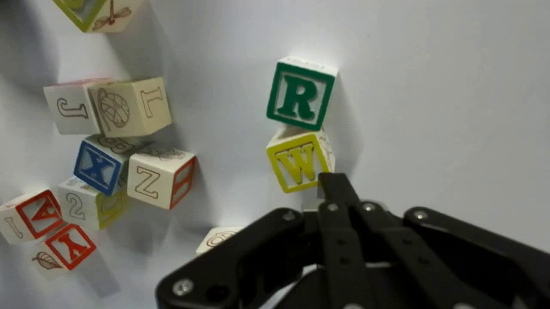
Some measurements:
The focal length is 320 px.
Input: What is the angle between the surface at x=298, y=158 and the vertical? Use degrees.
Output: 82
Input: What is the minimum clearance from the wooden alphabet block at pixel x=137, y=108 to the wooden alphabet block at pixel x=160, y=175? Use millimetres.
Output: 12
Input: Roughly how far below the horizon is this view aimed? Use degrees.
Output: 65
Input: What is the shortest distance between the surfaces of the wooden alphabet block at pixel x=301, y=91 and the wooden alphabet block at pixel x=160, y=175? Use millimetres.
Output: 70
